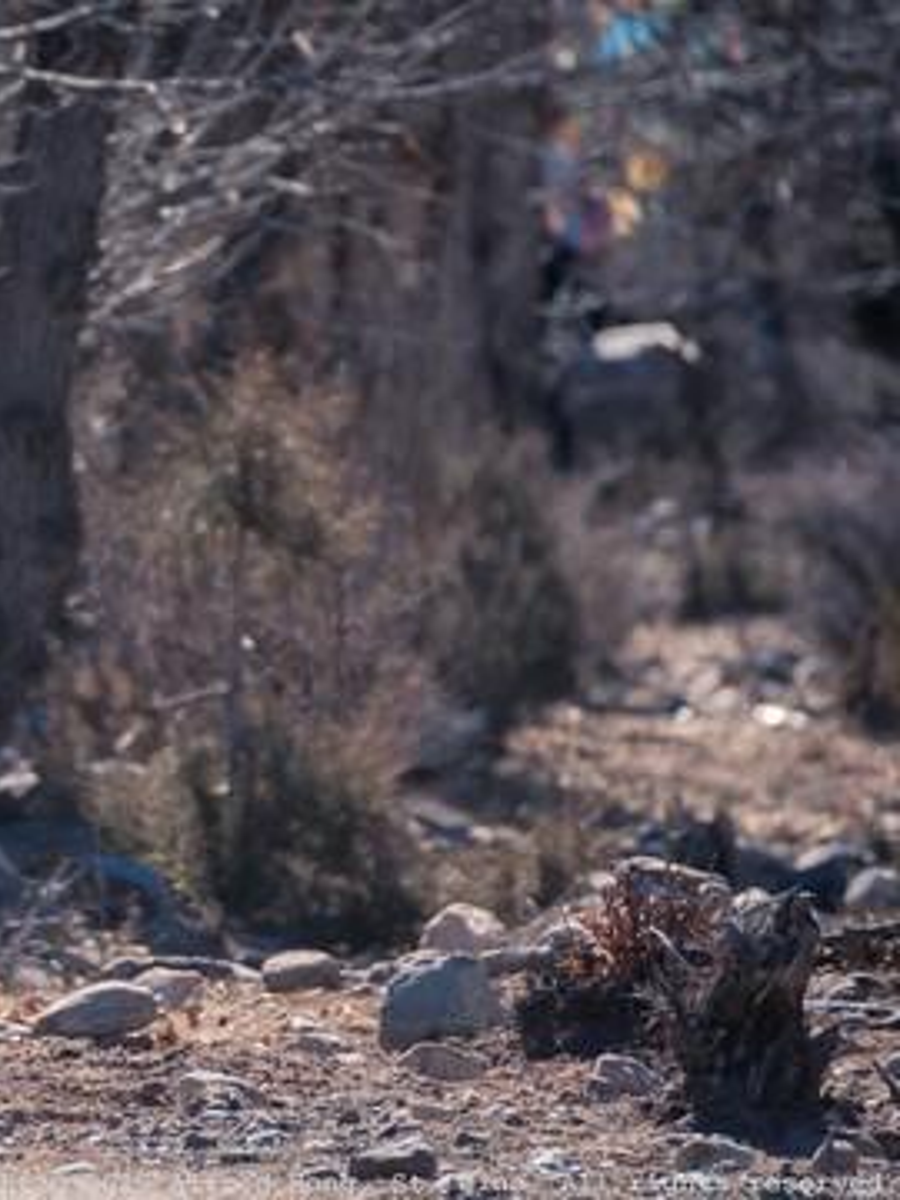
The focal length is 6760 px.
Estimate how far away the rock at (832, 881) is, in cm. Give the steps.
Opposite edges: (853, 845), (815, 907)
Actual span ≈ 31.2 cm
Span in the image = √((853 − 815)² + (907 − 845)²) = 73 px
Depth = focal length × actual span ÷ span in the image = 6760 × 31.2 ÷ 73 = 2889.2 cm
